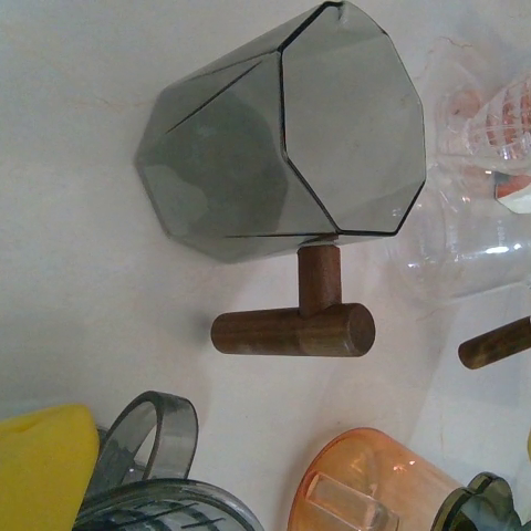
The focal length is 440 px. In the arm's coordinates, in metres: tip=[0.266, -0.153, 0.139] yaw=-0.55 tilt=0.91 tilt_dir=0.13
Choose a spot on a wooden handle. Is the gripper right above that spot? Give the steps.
Wooden handle: pixel (518, 336)
Where the gripper would land: (104, 366)
Error right in the picture ≈ 0.249 m
Error up in the picture ≈ -0.003 m
Picture right, in the arm's axes = (cos(yaw), sin(yaw)) = (cos(-0.55), sin(-0.55)) = (0.853, -0.523)
Picture up, in the arm's axes = (-sin(yaw), cos(yaw)) = (0.523, 0.853)
Move = error right * picture right + error up * picture up = 0.249 * (0.853, -0.523) + (-0.003) * (0.523, 0.853) = (0.211, -0.133) m
Target = tip + move = (0.266, -0.153) + (0.211, -0.133) = (0.477, -0.286) m
Length of the move = sqrt(0.211^2 + (-0.133)^2) = 0.249 m
Lined up (within 0.02 m)? 0.249 >= 0.02, so no
